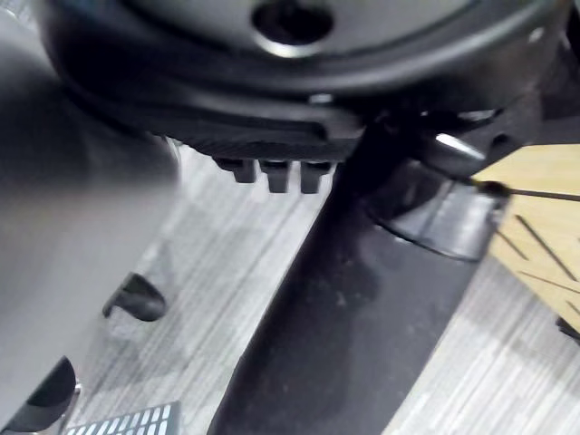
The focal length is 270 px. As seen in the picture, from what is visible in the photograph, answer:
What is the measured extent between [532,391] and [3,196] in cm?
174.8

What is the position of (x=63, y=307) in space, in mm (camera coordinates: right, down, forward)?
(-95, 30, 107)

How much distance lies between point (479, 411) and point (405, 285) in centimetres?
148.6

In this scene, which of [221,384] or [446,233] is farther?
[221,384]

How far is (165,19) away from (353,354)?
0.067 m

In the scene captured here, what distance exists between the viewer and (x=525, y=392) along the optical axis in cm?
118.4

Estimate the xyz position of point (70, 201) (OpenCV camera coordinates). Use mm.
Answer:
(-80, -11, 93)

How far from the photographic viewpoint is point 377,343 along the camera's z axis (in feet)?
0.199

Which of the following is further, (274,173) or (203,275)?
(203,275)

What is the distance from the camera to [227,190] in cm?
59.3

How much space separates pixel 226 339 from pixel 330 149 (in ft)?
2.361

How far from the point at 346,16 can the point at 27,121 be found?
0.095 metres

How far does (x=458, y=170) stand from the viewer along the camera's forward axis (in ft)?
0.178

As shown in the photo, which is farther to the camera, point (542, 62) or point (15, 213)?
point (15, 213)

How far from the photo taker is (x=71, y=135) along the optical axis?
0.090 metres

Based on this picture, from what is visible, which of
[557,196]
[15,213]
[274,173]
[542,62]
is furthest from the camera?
[557,196]

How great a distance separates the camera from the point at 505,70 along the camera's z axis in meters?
0.044

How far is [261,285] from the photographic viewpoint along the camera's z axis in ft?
2.218

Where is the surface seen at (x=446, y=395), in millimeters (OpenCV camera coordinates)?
(543, 616, 1018)

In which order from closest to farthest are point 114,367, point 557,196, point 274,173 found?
point 274,173 → point 557,196 → point 114,367

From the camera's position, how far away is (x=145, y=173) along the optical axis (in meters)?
0.132

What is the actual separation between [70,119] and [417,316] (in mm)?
121

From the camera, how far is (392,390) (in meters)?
0.062
